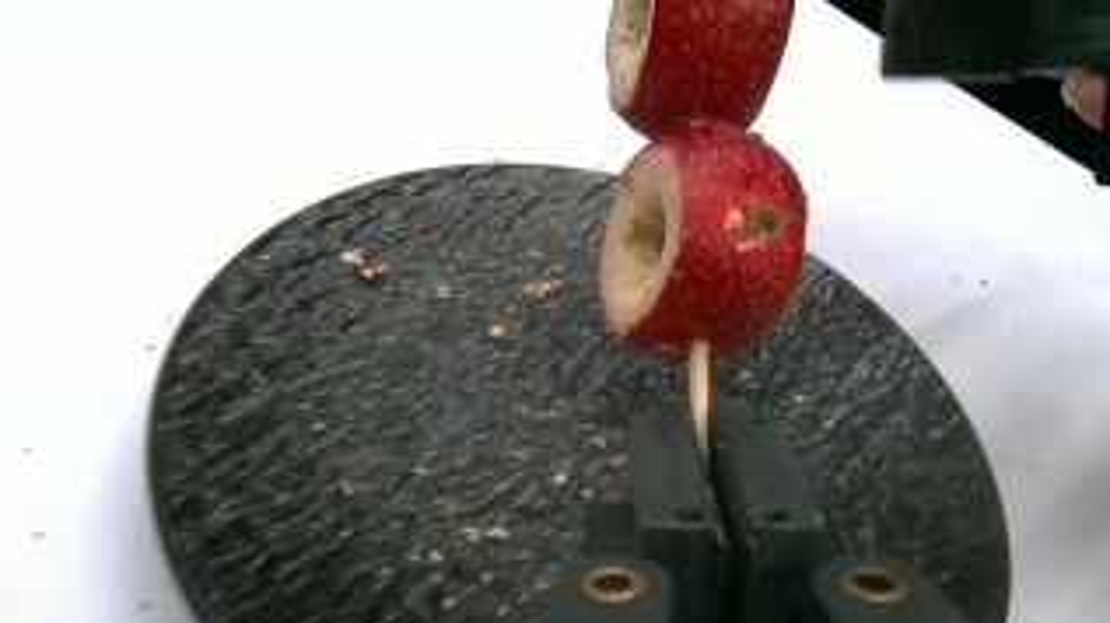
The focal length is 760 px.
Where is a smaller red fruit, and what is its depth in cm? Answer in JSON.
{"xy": [705, 236], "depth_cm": 9.1}
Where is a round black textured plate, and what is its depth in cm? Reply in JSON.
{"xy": [390, 411], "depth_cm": 18.5}
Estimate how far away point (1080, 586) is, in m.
0.218
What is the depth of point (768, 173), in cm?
9.3
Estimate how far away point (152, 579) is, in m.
0.156
